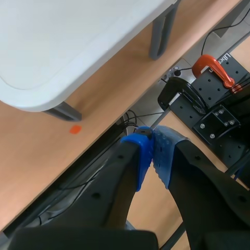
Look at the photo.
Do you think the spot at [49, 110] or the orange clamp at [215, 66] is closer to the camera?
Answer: spot at [49, 110]
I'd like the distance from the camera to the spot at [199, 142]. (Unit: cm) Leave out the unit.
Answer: 45
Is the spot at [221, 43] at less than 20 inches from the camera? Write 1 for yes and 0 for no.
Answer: 0
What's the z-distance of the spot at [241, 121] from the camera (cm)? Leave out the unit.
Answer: 38
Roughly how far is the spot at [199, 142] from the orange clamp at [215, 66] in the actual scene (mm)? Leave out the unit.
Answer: 173
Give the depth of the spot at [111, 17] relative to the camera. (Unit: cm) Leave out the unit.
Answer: 27
